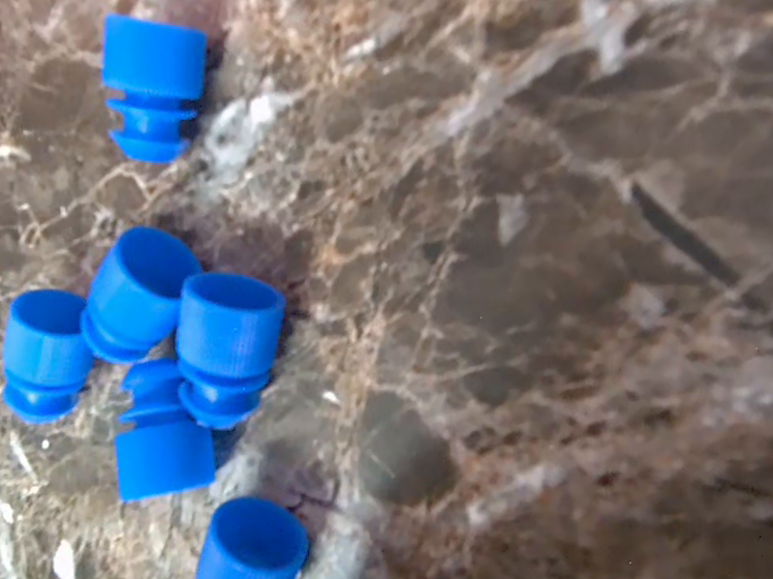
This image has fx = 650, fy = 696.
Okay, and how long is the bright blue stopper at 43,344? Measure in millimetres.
23mm

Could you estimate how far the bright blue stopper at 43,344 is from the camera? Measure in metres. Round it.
0.11m

